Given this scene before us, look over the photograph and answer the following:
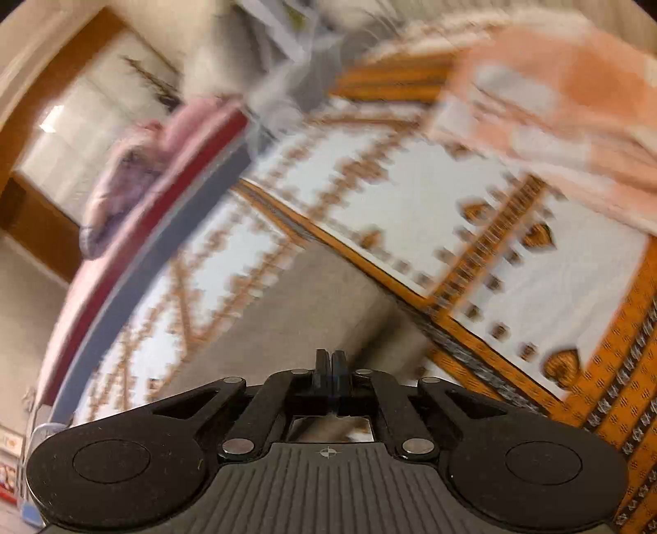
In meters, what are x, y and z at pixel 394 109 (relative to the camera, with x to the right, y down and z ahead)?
(0.098, -0.266, 0.406)

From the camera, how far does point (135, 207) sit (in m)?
1.099

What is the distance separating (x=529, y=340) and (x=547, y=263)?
0.059m

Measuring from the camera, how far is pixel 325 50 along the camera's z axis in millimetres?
585

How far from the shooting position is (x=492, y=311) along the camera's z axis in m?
0.184

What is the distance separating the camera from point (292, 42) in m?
0.800

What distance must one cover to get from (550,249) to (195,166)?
1.175 metres

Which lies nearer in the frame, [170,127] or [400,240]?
[400,240]

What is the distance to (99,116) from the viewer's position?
2.438 m

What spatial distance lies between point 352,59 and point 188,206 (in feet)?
2.551

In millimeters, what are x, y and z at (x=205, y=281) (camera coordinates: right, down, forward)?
(-192, -4, 446)

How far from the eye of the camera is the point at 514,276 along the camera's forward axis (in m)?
0.185

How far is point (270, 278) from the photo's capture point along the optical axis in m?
0.342

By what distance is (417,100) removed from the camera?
371 millimetres

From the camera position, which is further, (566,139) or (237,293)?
(237,293)

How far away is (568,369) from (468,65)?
1.088 feet

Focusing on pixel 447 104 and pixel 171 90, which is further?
pixel 171 90
